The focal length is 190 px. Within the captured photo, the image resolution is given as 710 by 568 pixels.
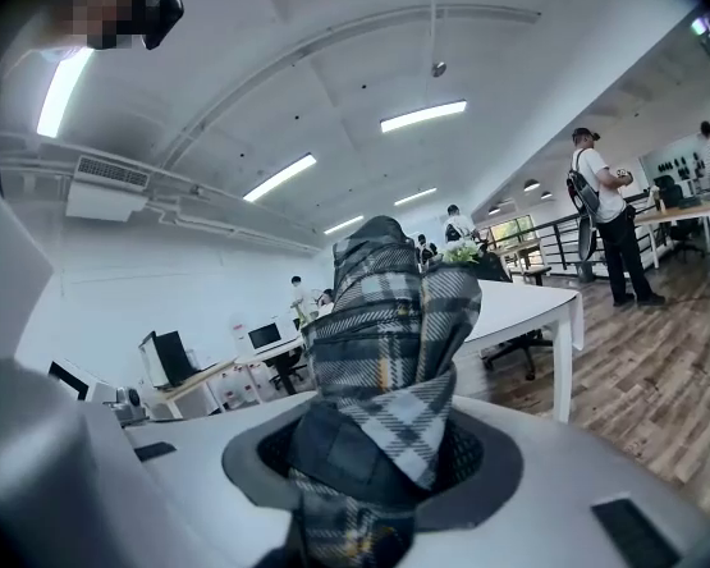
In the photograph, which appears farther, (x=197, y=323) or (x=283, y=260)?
(x=283, y=260)

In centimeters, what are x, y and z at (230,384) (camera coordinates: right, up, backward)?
(-191.7, -149.6, -248.6)

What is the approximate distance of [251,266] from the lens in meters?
4.093

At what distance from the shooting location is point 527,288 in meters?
0.646

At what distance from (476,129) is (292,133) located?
404.7 cm

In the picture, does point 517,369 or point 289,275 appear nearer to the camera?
point 517,369

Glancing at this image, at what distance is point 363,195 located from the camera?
6147 millimetres

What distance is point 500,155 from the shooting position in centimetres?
316.7

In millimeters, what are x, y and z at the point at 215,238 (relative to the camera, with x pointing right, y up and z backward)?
(-2767, 917, -3397)

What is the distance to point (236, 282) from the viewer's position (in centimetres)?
358.8

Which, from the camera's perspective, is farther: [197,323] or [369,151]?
[369,151]

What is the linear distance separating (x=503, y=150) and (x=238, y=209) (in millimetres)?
5863

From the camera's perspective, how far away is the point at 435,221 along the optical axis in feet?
19.786

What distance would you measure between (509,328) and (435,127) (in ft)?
16.257

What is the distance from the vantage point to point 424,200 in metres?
6.056

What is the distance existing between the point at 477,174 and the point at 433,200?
1755mm

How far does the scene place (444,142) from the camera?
13.444 feet

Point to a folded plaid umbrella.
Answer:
(388,349)
